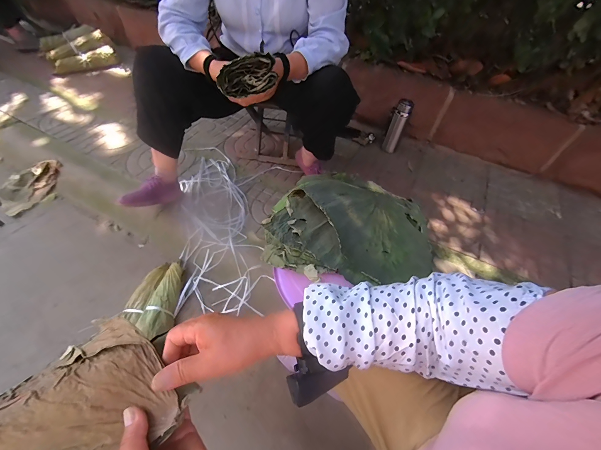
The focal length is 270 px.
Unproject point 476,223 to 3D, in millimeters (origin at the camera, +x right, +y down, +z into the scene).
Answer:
(687, -4, 1043)

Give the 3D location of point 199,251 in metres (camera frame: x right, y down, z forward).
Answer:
(-0.367, 0.096, 0.972)

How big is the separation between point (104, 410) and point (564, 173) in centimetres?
163.1

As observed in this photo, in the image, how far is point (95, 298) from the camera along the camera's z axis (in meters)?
0.90

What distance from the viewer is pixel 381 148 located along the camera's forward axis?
51.65 inches

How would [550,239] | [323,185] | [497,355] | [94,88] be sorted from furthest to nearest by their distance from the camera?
1. [94,88]
2. [550,239]
3. [323,185]
4. [497,355]

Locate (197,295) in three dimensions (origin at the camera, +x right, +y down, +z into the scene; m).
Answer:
(-0.349, 0.239, 0.905)

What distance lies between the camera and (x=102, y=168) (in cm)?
111.6

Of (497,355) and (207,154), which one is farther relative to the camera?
(207,154)

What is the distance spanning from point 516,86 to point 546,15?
34.4 centimetres

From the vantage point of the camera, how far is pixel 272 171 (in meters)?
1.19

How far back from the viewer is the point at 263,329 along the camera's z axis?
30.6cm

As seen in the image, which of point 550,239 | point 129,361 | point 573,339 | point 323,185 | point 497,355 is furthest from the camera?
point 550,239

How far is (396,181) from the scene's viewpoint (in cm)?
116.4

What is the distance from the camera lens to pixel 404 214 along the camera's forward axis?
0.72 meters

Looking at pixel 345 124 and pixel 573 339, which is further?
pixel 345 124

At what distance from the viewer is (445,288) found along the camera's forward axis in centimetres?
31.1

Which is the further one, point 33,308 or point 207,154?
point 207,154

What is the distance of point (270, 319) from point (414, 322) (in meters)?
0.17

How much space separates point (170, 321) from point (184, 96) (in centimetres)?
69.4

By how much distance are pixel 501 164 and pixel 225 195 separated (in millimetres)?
1244

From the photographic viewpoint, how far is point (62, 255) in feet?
3.28

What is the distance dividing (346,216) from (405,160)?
728mm
